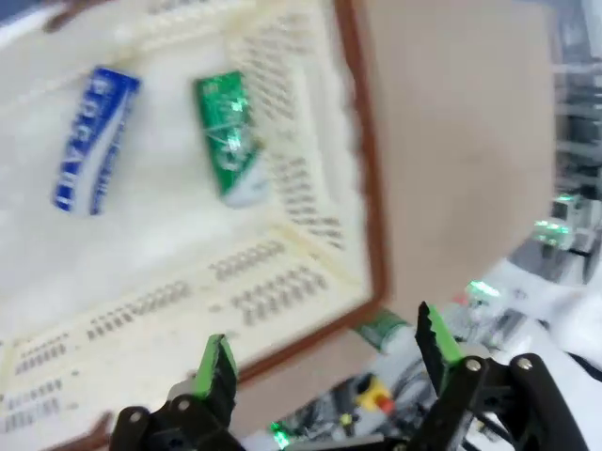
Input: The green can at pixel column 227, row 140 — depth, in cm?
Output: Approx. 30.3 centimeters
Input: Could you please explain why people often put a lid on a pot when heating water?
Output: A lid keeps the heat in, so the water boils sooner and less energy is used.
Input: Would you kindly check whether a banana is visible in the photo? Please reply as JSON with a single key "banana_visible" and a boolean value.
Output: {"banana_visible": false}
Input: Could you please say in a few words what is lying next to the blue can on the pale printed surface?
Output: A green can
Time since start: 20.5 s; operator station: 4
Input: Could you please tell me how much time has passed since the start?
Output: 20.5 seconds have passed since the start.
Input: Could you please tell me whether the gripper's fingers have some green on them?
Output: Yes, the gripper's fingers have green on them.
